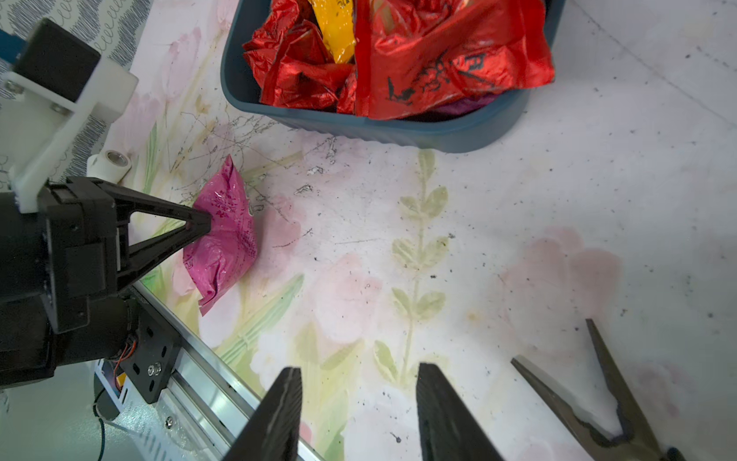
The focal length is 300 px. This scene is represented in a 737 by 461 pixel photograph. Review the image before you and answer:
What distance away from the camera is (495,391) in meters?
0.19

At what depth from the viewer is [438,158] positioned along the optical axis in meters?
0.22

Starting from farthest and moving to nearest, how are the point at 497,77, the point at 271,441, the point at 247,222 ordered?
the point at 247,222
the point at 497,77
the point at 271,441

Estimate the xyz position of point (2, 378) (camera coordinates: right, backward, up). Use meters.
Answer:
(-0.311, -0.244, -0.117)

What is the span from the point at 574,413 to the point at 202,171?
1.263ft

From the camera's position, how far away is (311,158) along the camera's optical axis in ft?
0.89

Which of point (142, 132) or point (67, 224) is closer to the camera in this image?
point (67, 224)

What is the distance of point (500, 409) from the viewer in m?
0.18

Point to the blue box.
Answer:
(394, 137)

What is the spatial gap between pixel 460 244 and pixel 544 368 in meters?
0.08

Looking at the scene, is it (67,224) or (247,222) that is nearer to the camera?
(67,224)

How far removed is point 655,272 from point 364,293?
0.554ft

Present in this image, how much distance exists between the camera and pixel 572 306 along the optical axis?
17.5cm

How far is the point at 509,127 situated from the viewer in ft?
0.63

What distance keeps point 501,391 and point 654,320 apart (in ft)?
0.28

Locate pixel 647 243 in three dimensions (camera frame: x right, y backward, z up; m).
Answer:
(0.147, -0.164, -0.006)

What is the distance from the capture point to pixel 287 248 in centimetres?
27.0

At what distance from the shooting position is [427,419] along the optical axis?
0.10 meters
